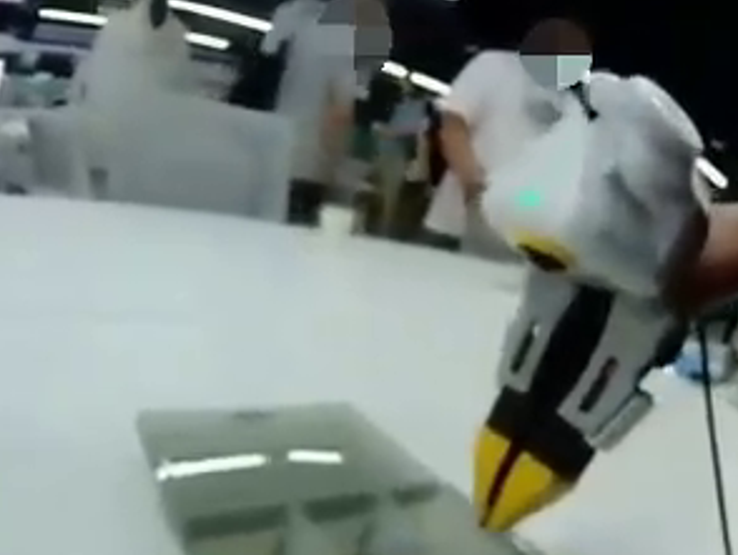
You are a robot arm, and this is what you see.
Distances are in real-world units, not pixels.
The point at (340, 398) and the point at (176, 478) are 22.6 cm apart.
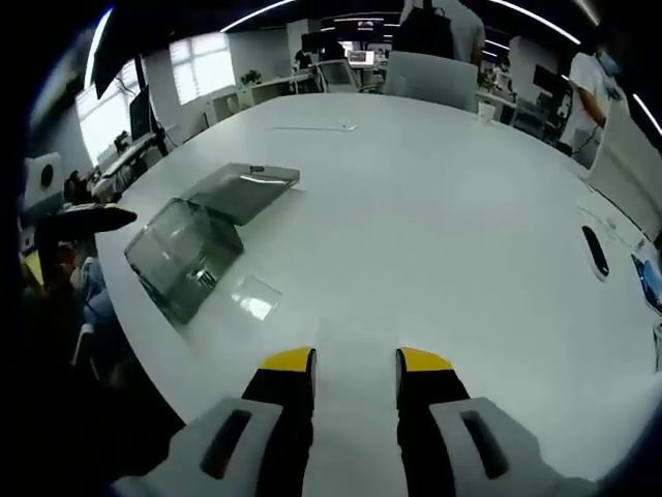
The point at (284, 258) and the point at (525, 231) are 31.8 cm apart.
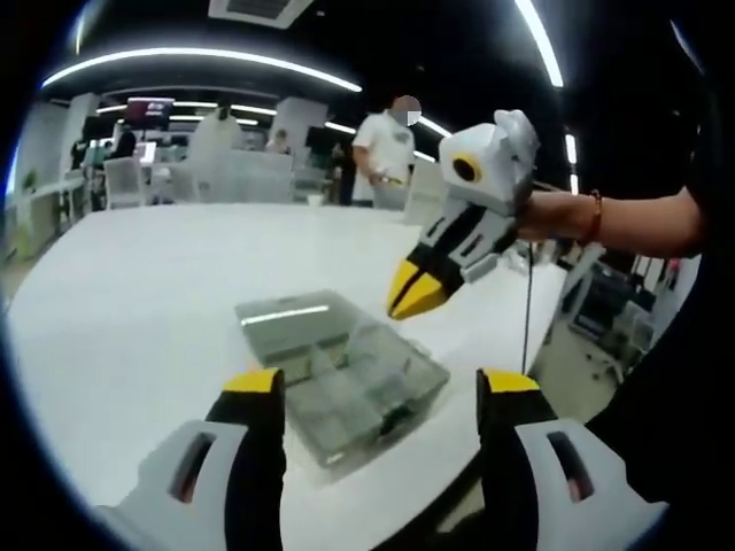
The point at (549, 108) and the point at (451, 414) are 430.1 cm apart.
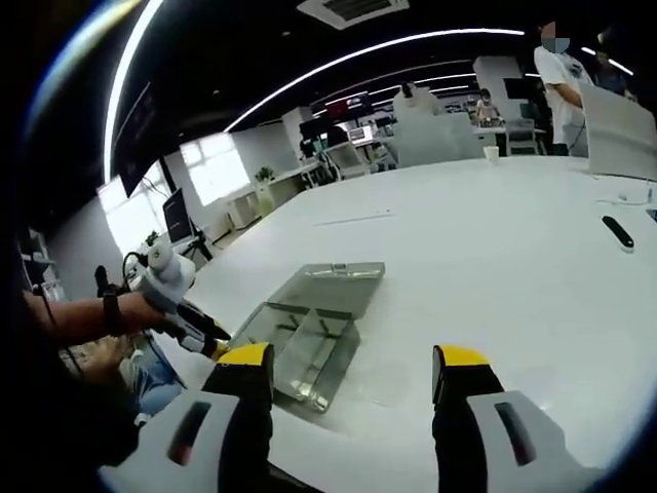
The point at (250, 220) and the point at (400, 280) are 499.4 cm apart.
